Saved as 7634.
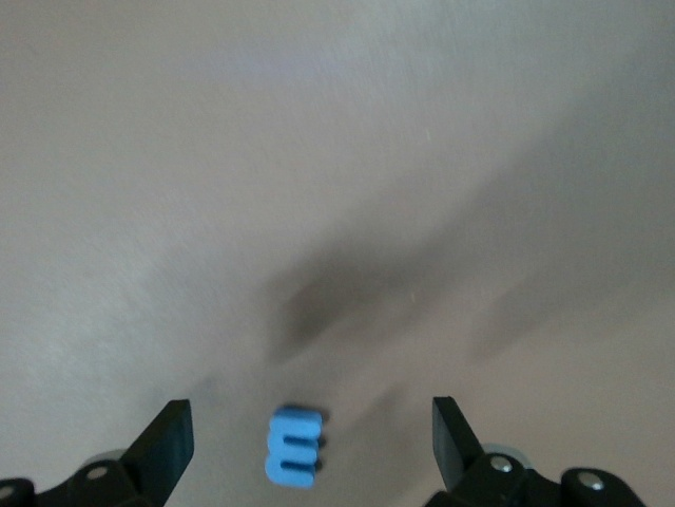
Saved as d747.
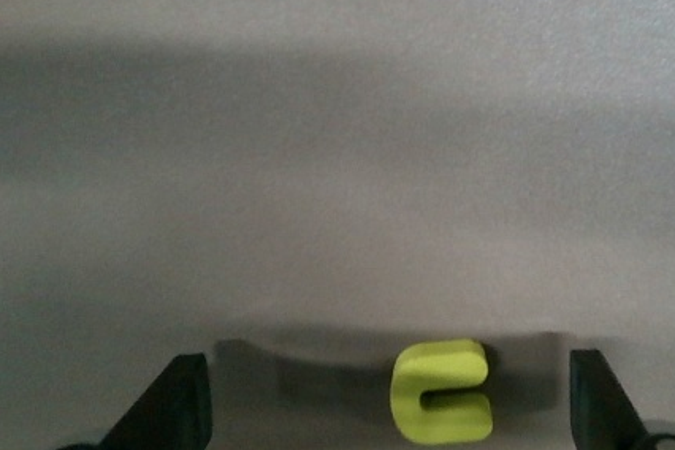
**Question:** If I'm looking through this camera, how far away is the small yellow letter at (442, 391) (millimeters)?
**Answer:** 154 mm

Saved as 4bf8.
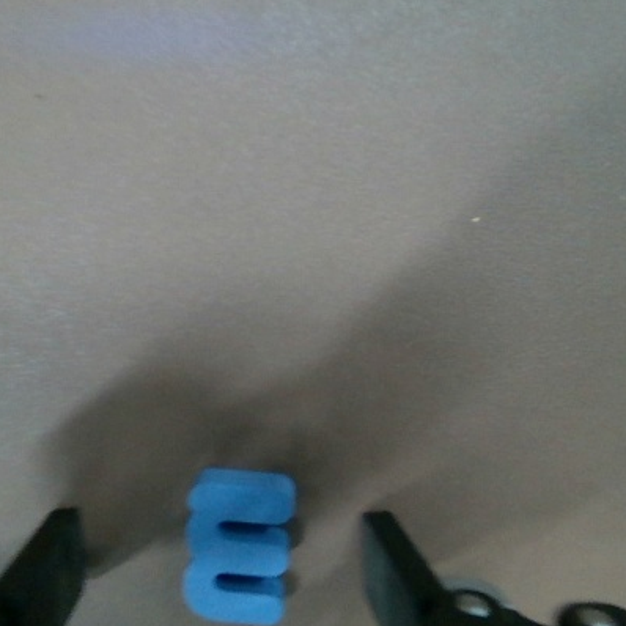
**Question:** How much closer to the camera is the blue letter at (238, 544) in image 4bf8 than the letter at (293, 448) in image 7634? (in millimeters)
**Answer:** 51 mm

